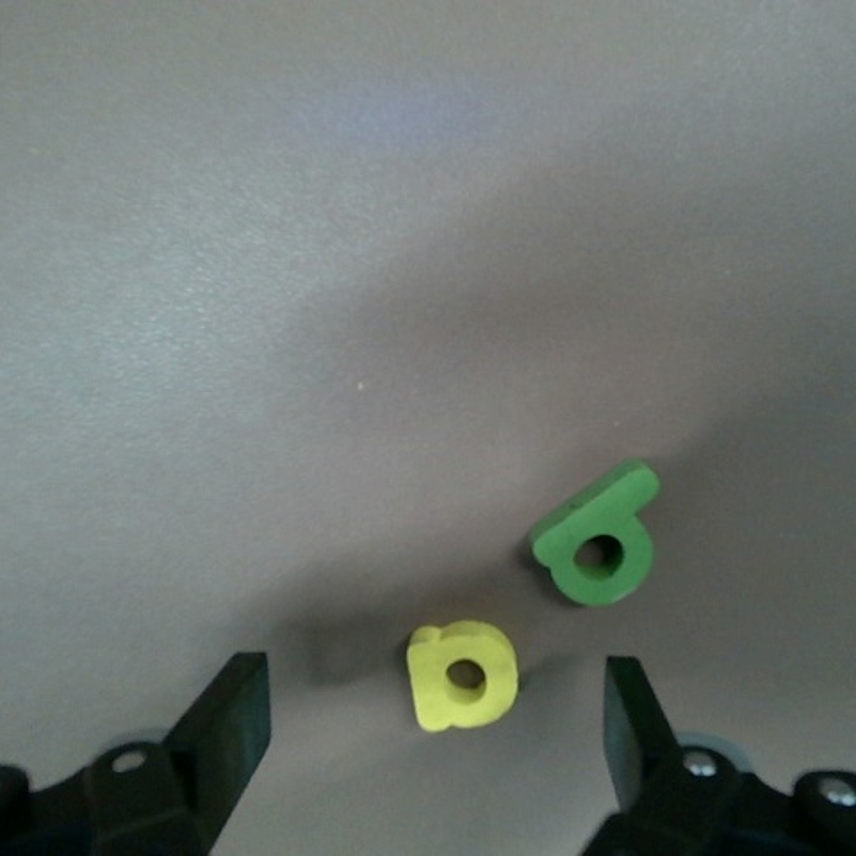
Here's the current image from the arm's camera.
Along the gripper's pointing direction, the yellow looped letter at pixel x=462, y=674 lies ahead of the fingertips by 0.5cm.
